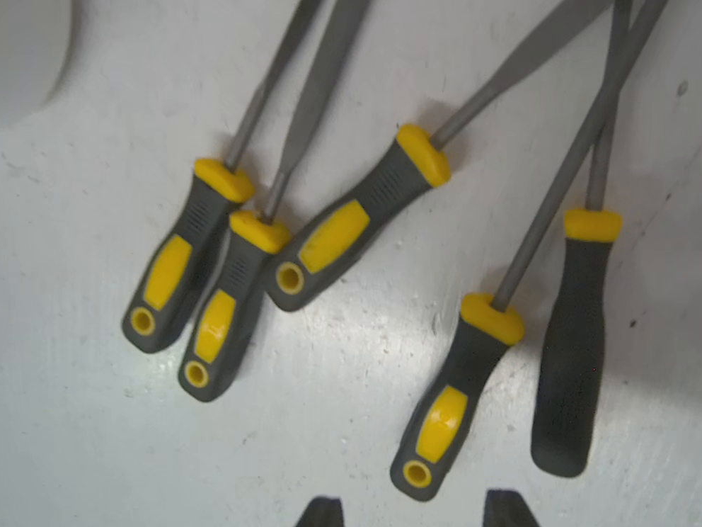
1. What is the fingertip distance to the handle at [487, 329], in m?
0.044
